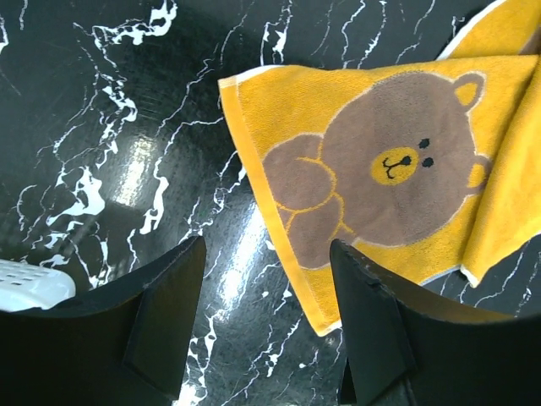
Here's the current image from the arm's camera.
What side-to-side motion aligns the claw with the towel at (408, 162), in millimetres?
125 millimetres right
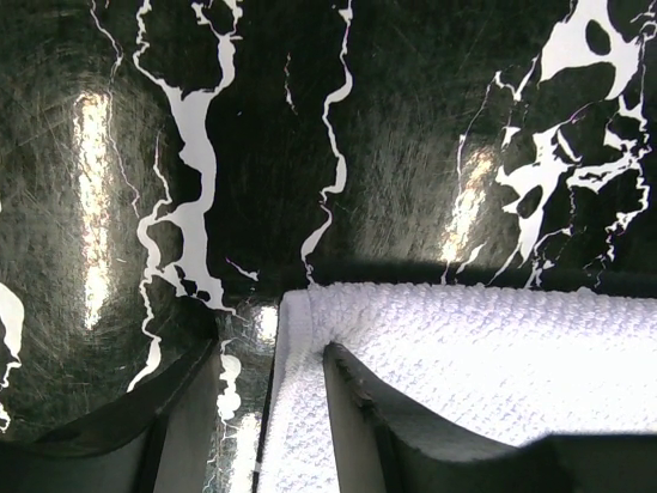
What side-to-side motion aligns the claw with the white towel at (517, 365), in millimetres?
84 millimetres right
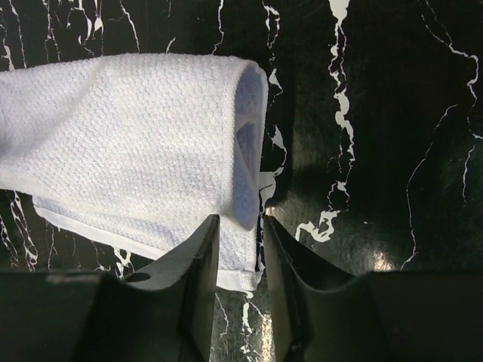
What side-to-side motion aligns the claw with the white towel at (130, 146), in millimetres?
65 millimetres left
